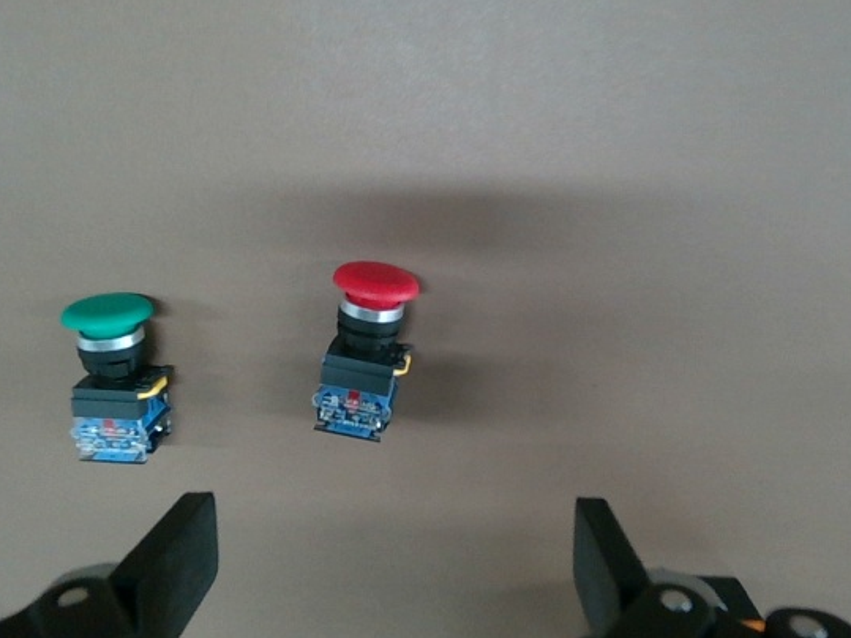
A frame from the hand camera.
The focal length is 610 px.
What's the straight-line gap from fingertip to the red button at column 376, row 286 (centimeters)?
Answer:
12.4 cm
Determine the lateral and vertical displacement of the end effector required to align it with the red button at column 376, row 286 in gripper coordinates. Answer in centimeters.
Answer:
left: 1.7 cm / up: 4.9 cm
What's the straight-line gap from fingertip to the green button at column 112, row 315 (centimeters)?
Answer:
18.6 cm
